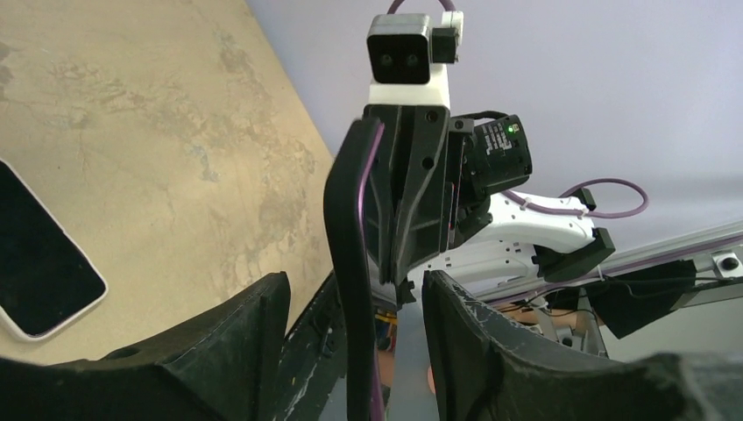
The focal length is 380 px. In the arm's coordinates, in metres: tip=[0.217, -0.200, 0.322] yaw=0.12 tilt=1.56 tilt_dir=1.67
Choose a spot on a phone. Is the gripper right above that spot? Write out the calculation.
Phone: pixel (53, 284)
Spot straight below the gripper: (14, 402)
Gap right in the image ~ -0.025 m, ignoring height (the point only appears right of the landing spot because of the viewpoint)
Gap up in the image ~ 0.084 m
Image right, in the arm's axes = (cos(yaw), sin(yaw)) = (cos(0.12), sin(0.12)) = (0.993, 0.120)
Image up, in the arm's axes = (-sin(yaw), cos(yaw)) = (-0.120, 0.993)
Move = gap right * image right + gap up * image up = -0.025 * (0.993, 0.120) + 0.084 * (-0.120, 0.993) = (-0.035, 0.080) m
New position = tip + move = (0.217, -0.200) + (-0.035, 0.080) = (0.182, -0.120) m
Length of the move = sqrt((-0.035)**2 + 0.080**2) = 0.087 m
Lined up (within 0.02 m)? 0.087 >= 0.02, so no
